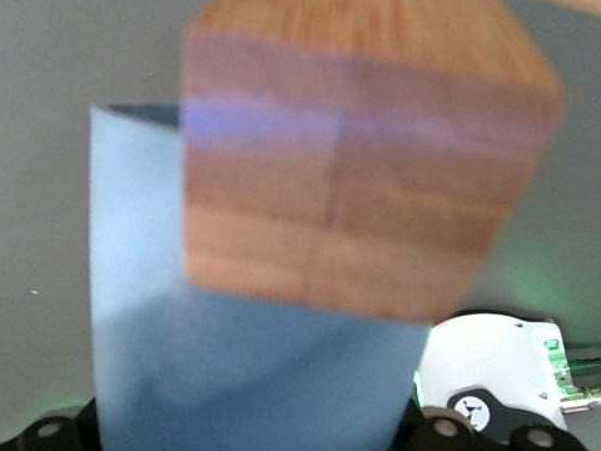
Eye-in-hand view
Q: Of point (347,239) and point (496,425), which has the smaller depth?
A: point (347,239)
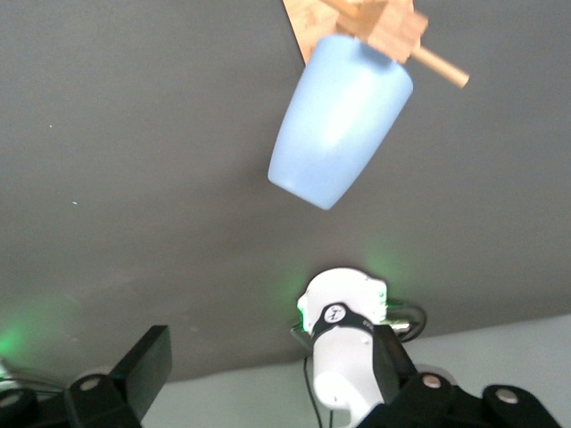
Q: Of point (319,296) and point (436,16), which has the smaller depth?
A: point (436,16)
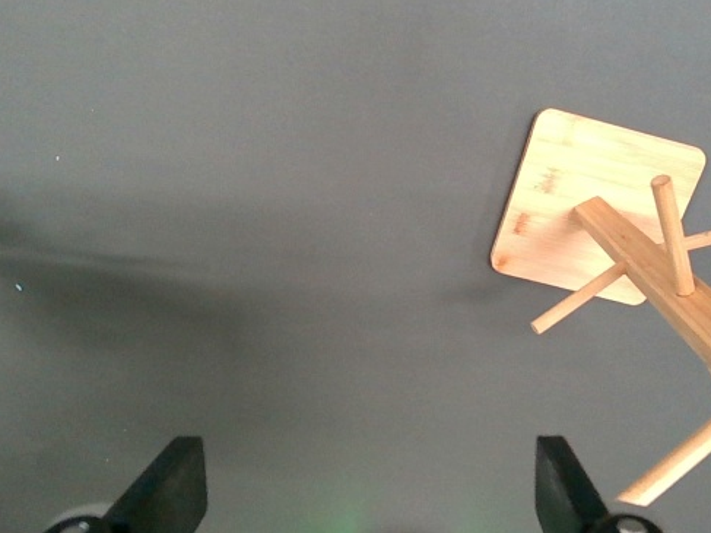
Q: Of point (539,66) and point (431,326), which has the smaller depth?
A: point (539,66)
